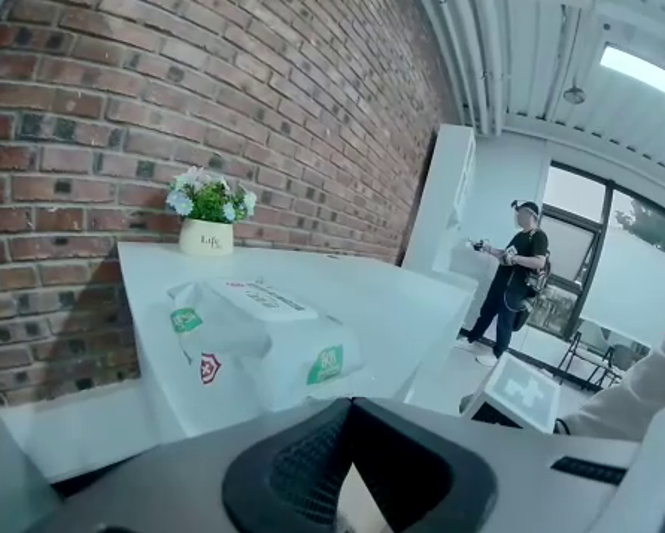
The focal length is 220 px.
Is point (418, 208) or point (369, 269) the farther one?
point (418, 208)

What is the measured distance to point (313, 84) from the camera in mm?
682

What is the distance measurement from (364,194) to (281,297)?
1.05 m

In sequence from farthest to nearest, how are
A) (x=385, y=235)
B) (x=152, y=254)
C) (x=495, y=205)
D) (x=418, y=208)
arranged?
(x=495, y=205) → (x=418, y=208) → (x=385, y=235) → (x=152, y=254)

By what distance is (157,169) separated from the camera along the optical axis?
439 mm

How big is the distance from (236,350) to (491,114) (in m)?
2.92

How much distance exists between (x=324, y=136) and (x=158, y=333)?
0.84m

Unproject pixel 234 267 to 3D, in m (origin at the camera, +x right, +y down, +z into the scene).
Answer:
(-0.197, 0.001, 0.440)

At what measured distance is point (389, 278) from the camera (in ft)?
2.67

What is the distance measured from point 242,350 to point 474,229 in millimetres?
2859

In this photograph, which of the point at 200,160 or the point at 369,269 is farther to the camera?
the point at 369,269

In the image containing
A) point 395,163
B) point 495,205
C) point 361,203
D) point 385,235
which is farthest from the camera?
point 495,205

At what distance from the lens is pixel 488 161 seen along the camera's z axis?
2266mm

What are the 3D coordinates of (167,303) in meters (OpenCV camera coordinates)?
(-0.191, 0.039, 0.229)

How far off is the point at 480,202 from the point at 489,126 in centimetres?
89.5

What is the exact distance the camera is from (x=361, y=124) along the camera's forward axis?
36.99 inches

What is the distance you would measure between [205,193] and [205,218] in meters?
0.05

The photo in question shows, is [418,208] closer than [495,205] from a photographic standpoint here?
Yes

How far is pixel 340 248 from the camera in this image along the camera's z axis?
1.11 m

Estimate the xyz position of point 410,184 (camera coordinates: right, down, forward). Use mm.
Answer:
(551, -596, 1540)

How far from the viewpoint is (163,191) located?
0.47 meters

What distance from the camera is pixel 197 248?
45.3 centimetres

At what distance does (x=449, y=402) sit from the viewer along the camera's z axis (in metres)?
1.19
